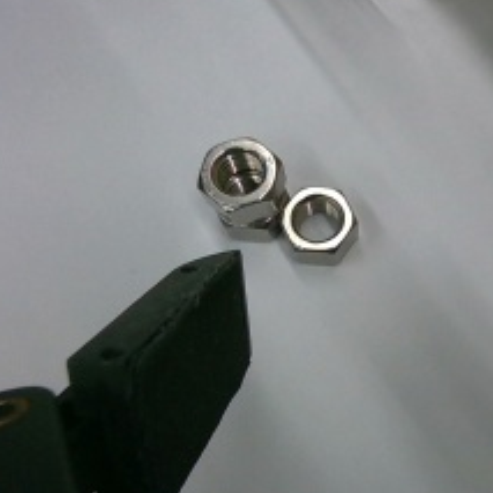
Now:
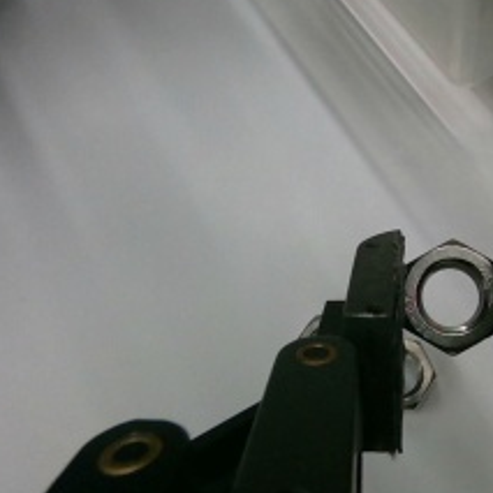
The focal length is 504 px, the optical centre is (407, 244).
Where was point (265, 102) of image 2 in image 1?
out of view
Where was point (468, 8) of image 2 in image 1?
out of view
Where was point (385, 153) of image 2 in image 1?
[311, 25]
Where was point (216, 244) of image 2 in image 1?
[127, 103]
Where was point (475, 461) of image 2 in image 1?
[395, 309]
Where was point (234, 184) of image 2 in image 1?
[149, 46]
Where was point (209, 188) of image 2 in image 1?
[120, 49]
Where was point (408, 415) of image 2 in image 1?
[329, 267]
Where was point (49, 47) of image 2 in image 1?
out of view
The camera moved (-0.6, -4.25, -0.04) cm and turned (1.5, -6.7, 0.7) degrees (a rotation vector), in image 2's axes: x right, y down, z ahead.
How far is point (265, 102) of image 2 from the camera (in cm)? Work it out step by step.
Same point in image 1: out of view, so can't triangulate
Depth ≈ 20.5 cm
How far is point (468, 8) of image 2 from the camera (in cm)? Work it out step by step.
Same point in image 1: out of view, so can't triangulate
Depth ≈ 13.8 cm
